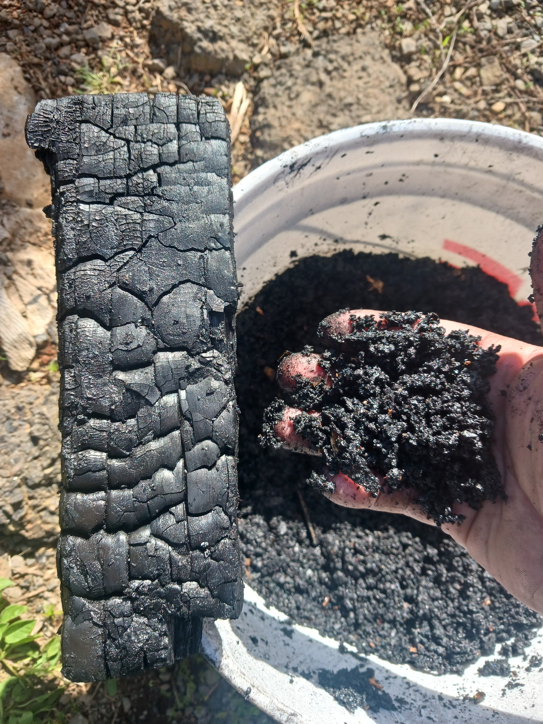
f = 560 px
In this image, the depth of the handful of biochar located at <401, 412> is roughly 25.1 cm.
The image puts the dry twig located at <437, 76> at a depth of 37.7 cm.
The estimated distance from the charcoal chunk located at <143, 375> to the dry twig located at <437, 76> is 30.1 cm.
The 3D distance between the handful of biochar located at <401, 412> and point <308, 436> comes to 4.4 cm.
